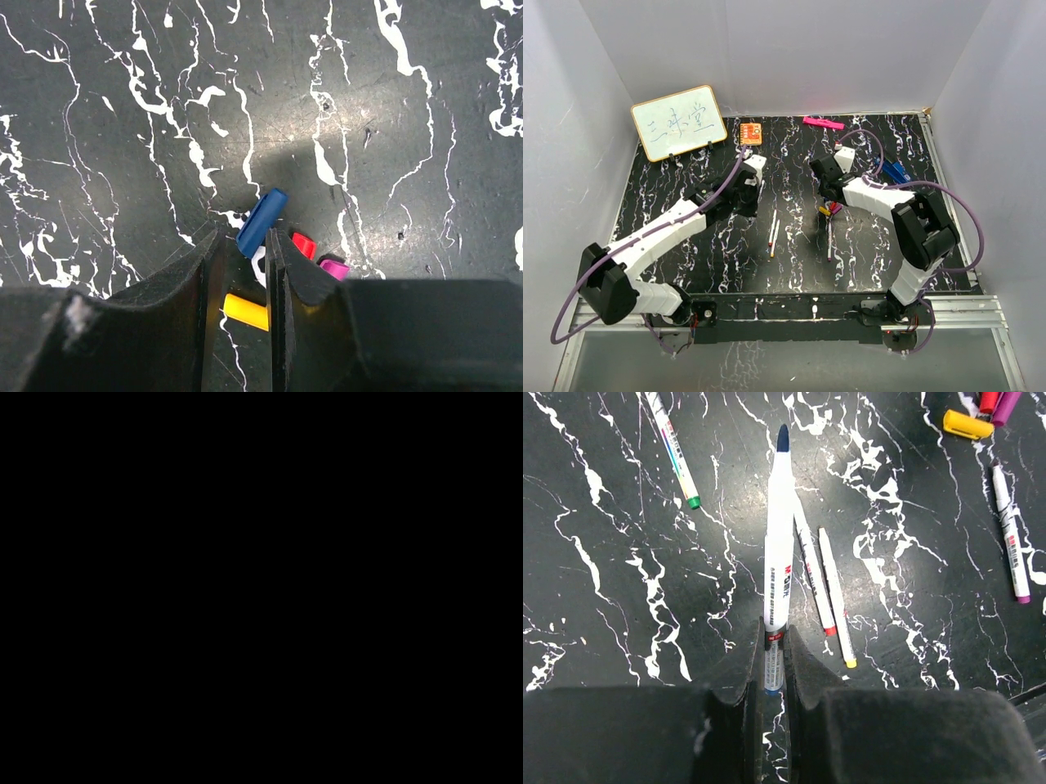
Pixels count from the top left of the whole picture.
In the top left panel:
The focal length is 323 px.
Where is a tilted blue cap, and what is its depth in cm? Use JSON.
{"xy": [263, 221], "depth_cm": 18.2}
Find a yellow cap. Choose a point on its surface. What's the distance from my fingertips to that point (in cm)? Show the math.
Where the fingertips would meet: pixel (244, 235), depth ~ 14.9 cm
Yellow cap: pixel (245, 311), depth ~ 18.9 cm
Forward = object depth - fingertip depth = 18.9 - 14.9 = 4.0 cm
Right of the fingertips ~ -0.2 cm
Down from the fingertips ~ 5.0 cm
Straight-line distance = sqrt(forward**2 + right**2 + down**2) = sqrt(4.0**2 + (-0.2)**2 + 5.0**2) = 6.4 cm
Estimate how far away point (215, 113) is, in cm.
18.6
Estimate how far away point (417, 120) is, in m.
0.178
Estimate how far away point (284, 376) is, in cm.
7.8
